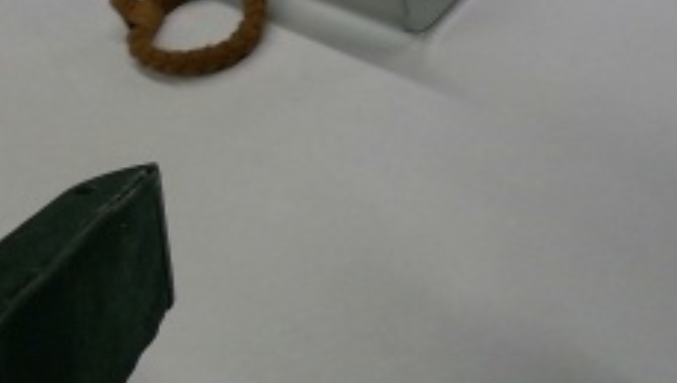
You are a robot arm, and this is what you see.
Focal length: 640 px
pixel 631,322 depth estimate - 5in
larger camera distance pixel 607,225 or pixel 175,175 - pixel 175,175
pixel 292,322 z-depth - 6in
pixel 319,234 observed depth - 7in
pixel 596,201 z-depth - 6in
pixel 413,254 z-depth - 6in
